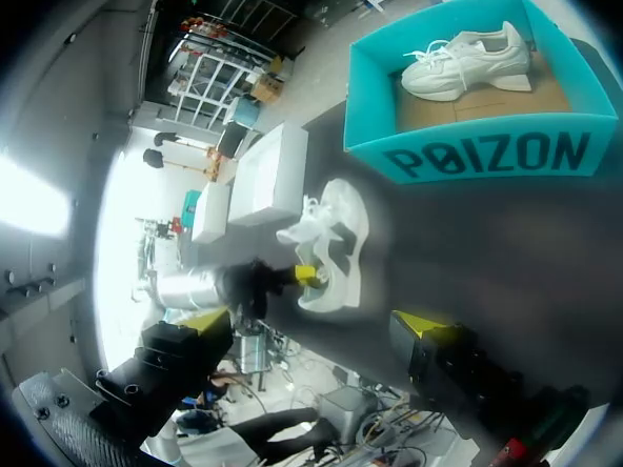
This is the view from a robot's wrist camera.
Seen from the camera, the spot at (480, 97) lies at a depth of 26cm.
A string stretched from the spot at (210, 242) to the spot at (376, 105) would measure 141cm.
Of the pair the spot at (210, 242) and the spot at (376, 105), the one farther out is the spot at (210, 242).
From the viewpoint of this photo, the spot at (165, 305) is 47cm away.
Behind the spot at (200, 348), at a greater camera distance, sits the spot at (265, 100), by 282cm.
